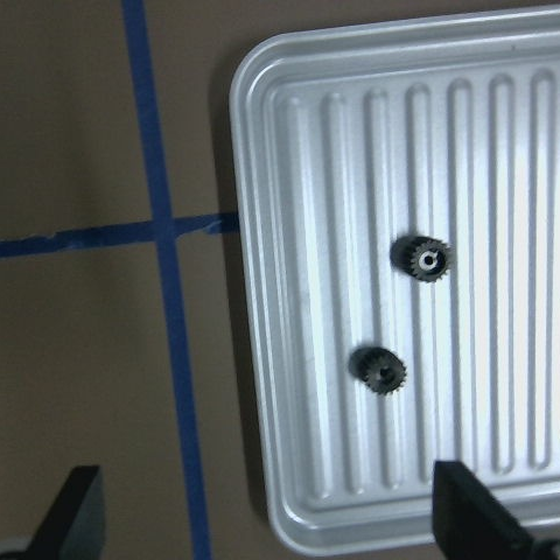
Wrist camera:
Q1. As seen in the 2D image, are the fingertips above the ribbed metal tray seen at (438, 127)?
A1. Nope.

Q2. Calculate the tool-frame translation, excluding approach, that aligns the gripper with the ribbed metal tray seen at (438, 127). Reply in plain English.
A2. The sideways and vertical offset from the gripper's axis to the ribbed metal tray seen at (438, 127) is 3.6 in to the right and 4.7 in up.

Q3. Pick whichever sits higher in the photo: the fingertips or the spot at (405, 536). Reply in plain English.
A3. The fingertips are higher in the photo.

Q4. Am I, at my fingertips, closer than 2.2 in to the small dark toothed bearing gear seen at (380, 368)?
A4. nope

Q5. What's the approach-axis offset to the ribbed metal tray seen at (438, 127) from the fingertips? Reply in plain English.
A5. Projected onto the approach axis, the distance from the fingertips to the ribbed metal tray seen at (438, 127) comes to 4.5 in.

